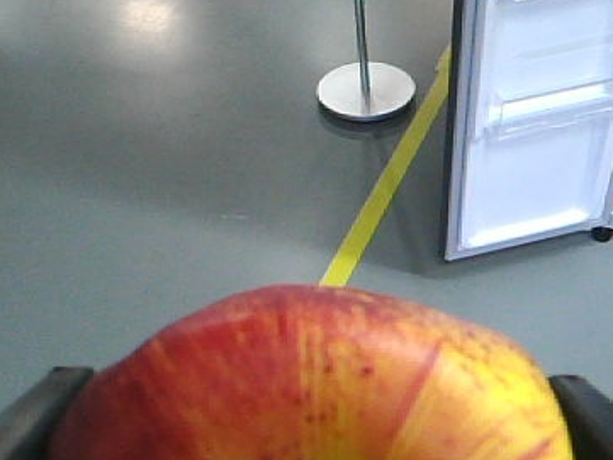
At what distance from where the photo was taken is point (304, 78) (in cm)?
244.6

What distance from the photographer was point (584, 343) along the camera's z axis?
5.360 feet

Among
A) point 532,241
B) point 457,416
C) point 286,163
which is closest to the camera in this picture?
point 457,416

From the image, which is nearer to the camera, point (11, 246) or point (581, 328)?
point (581, 328)

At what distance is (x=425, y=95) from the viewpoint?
2.340m

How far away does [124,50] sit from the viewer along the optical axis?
8.703 ft

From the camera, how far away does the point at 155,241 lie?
195.3 cm

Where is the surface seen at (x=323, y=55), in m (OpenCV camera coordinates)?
(0.051, -0.534, 2.547)

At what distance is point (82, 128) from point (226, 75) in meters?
0.452

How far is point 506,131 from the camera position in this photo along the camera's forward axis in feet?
5.008

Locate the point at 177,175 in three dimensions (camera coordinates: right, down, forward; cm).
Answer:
(-33.0, -13.9, 214.1)

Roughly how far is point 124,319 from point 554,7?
1.047 meters

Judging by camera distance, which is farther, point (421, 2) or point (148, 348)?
point (421, 2)

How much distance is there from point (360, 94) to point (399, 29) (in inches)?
17.48

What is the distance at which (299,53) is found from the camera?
256.7cm

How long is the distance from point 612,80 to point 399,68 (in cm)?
99.0

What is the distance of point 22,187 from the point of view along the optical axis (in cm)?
215.2

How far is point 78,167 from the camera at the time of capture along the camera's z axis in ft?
7.211

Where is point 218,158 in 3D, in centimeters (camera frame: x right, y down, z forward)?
(-23.1, -18.6, 218.5)

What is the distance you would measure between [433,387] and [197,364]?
0.026 metres

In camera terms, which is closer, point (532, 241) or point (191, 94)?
point (532, 241)

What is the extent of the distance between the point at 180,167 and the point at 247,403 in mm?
2107

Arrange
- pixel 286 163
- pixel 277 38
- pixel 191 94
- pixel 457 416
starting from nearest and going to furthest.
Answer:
1. pixel 457 416
2. pixel 286 163
3. pixel 191 94
4. pixel 277 38
